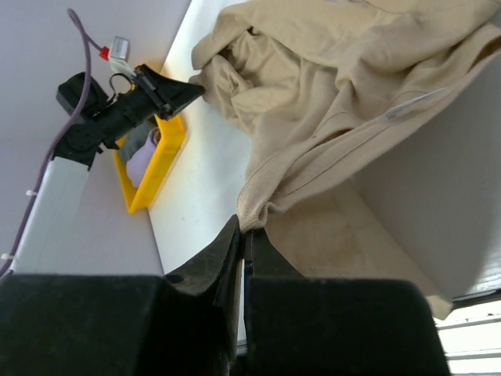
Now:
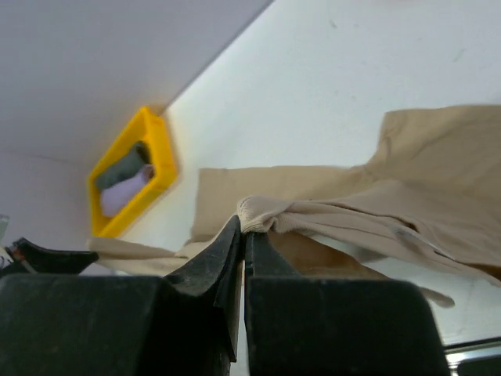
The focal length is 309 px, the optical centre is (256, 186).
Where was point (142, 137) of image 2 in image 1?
hidden
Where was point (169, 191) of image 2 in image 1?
[182, 150]
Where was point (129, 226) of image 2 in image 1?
[157, 193]
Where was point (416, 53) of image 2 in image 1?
out of view
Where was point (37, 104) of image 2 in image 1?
[35, 87]
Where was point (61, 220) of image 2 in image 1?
[95, 198]
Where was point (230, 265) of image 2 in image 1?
on the gripper
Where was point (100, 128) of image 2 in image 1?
hidden
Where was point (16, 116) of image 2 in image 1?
[21, 104]
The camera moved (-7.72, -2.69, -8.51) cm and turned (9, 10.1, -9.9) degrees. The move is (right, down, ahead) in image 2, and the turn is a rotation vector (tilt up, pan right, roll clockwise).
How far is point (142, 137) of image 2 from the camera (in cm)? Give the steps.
In image 1: hidden, so can't triangulate
Depth ≈ 93.3 cm
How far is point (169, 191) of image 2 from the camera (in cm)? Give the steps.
In image 1: (182, 150)
Lens distortion: small
Without the rotation = (182, 150) rotated by (-9, -10.1, 9.9) degrees = (126, 180)
Parallax in x = 126 - 169 = -43 px
Pixels from centre = 126 - 256 = -130 px
Depth = (focal length · move right - pixels from centre · move ahead) / parallax = (309 · (-7.72) - (-130) · (-8.51)) / (-43) = (-2385.48 - 1106.3) / (-43) = -3491.78 / (-43) = 81.2 cm
